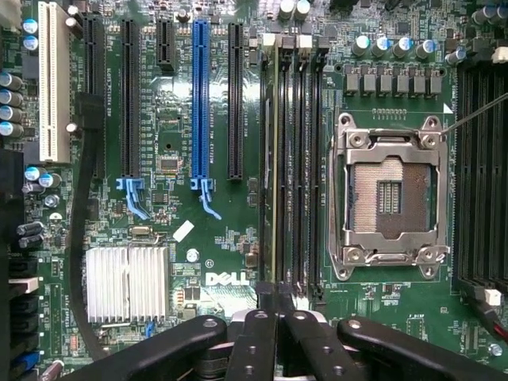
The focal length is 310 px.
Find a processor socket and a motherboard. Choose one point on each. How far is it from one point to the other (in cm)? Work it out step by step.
Processor socket: pixel (389, 174), depth ≈ 19.2 cm
Motherboard: pixel (272, 144), depth ≈ 18.8 cm
Gap in the image plane ≈ 7.4 cm
Depth gap = 19.2 - 18.8 = 0.4 cm
Total distance = √(gap in the image plane² + depth gap²) = √(7.4² + 0.4²) = 7.4 cm
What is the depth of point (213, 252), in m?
0.19
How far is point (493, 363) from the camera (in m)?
0.20
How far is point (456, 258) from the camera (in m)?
0.20
